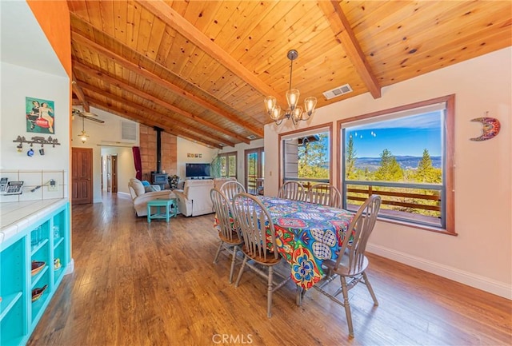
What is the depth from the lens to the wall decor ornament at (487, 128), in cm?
184.1
